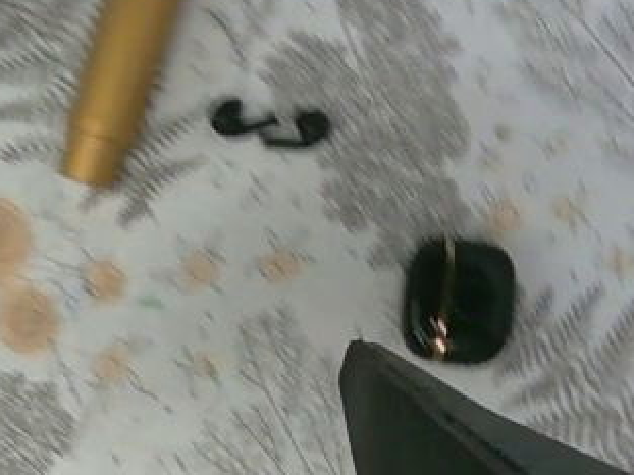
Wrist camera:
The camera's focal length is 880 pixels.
<question>What is the distance between the camera and pixel x=100, y=23? Round it.</question>
<answer>38 centimeters</answer>
<question>Work out how far pixel x=131, y=210 is from the camera's viewpoint. Round it.</question>
<answer>39 centimeters</answer>
<question>Estimate the camera's range to pixel x=237, y=141. Round it.</question>
<answer>40 centimeters</answer>
<question>Depth of pixel x=563, y=51 from the viewer? Round it.</question>
<answer>42 centimeters</answer>
<question>How far back from the lens is pixel x=535, y=420? Round it.</question>
<answer>39 centimeters</answer>
<question>Guess how far pixel x=113, y=416 is from the lens. Round it.</question>
<answer>38 centimeters</answer>
<question>Depth of pixel x=504, y=357 from the viewer? Round it.</question>
<answer>40 centimeters</answer>
